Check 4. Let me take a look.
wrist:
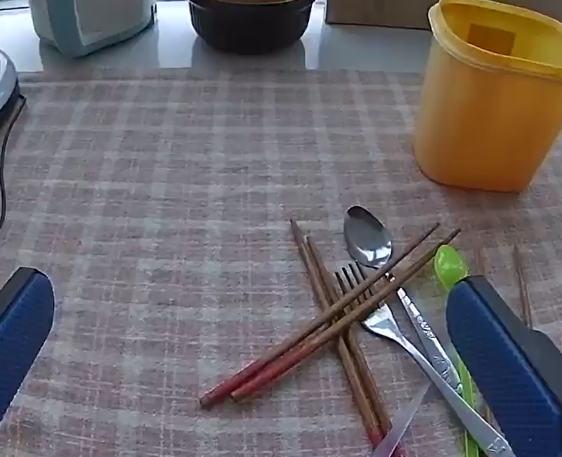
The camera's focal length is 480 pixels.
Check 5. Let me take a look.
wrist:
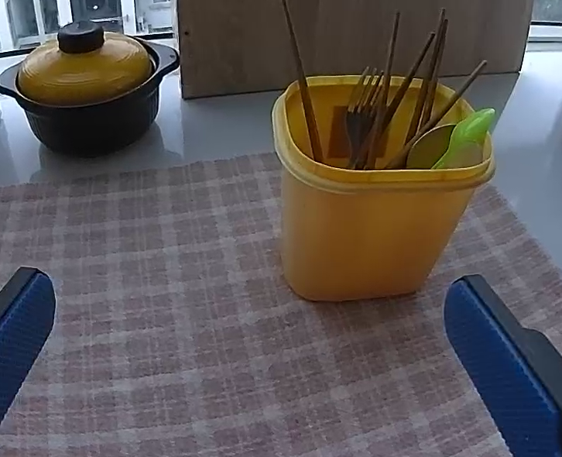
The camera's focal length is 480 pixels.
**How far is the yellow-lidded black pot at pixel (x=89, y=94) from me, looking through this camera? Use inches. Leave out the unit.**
16

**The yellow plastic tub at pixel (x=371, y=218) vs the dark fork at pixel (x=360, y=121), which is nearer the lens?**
yellow plastic tub

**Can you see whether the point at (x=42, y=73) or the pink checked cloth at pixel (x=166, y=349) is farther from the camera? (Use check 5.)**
point at (x=42, y=73)

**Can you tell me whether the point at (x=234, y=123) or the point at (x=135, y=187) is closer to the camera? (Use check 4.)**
point at (x=135, y=187)

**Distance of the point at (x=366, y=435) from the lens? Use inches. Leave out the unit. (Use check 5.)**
12

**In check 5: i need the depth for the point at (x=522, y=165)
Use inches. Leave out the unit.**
20

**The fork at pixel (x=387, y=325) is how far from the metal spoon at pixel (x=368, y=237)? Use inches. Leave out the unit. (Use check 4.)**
3

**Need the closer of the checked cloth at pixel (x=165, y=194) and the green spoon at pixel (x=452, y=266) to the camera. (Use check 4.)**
green spoon

